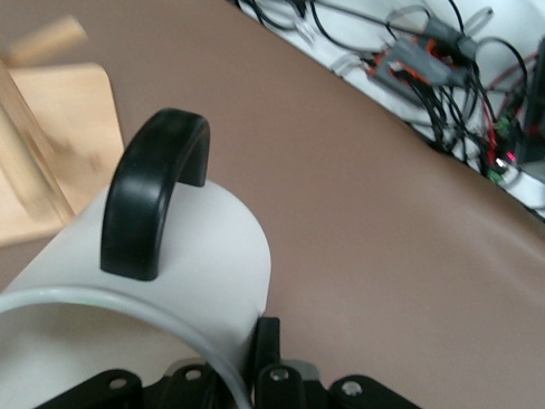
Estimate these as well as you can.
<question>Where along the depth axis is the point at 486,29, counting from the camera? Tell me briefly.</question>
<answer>676 mm.</answer>
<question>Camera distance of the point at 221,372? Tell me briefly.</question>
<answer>119 mm.</answer>
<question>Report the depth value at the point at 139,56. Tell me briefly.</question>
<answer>Somewhere near 475 mm.</answer>
